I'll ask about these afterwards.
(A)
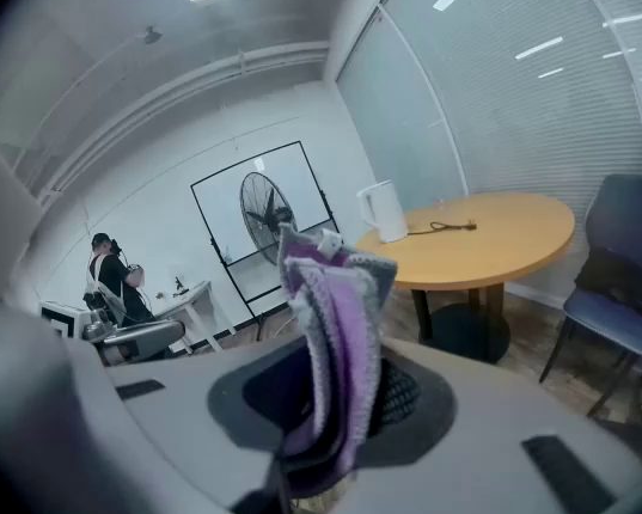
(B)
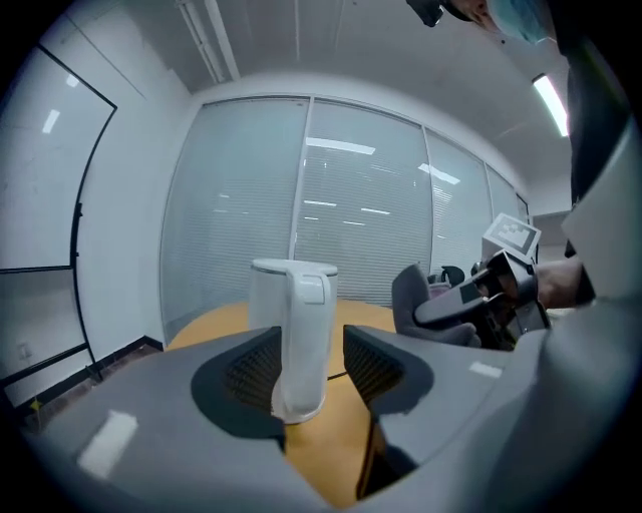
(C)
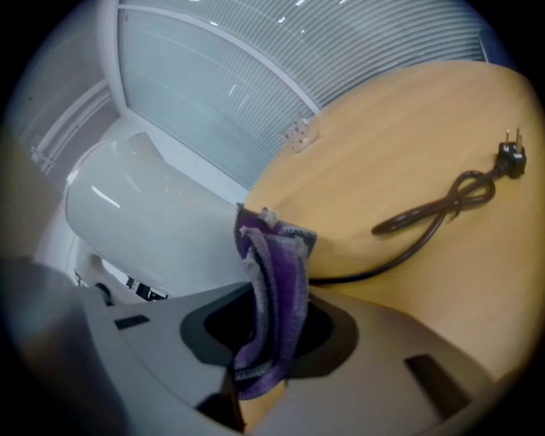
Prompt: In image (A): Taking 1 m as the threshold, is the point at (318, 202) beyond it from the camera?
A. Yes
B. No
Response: A

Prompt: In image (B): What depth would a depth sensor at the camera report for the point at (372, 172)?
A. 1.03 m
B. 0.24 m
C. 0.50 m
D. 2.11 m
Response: A

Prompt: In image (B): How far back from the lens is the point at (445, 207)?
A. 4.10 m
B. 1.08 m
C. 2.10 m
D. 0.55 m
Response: B

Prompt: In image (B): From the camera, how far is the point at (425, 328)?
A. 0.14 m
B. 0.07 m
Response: A

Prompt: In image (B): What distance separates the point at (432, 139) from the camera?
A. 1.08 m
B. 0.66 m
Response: A

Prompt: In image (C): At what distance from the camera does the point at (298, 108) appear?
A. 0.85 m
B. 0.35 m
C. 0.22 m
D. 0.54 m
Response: D

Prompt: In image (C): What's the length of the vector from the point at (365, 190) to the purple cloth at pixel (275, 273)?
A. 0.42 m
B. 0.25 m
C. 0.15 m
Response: C

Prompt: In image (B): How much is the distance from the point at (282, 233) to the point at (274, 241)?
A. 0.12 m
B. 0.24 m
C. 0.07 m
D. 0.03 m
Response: C

